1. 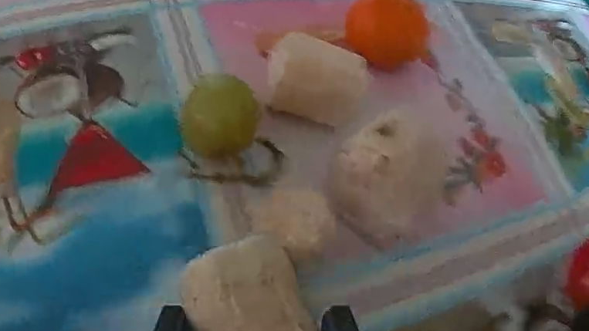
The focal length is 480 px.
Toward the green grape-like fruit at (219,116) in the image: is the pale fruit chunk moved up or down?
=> Up
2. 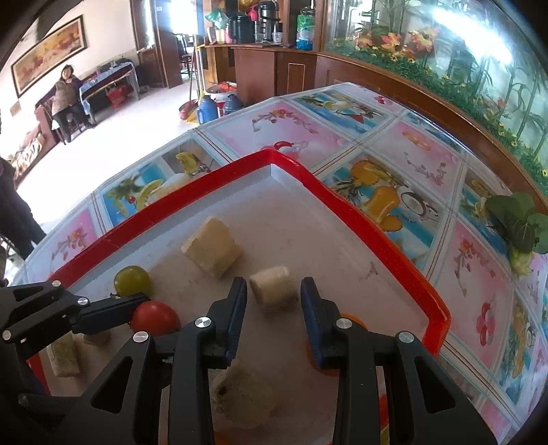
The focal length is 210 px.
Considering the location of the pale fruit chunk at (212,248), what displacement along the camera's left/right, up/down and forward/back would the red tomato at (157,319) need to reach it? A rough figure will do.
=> Right by 3 cm / up by 4 cm / forward by 3 cm
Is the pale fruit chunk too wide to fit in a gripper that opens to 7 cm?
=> No
